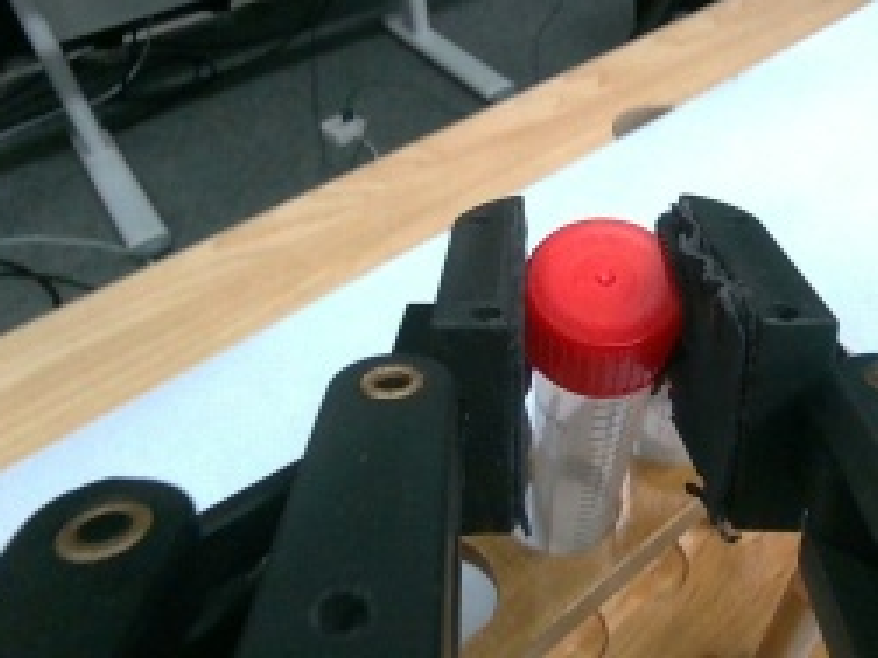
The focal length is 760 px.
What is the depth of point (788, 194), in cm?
35.4
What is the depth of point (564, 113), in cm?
45.5
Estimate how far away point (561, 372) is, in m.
0.09
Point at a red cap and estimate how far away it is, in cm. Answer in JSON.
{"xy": [603, 295], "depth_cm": 9.0}
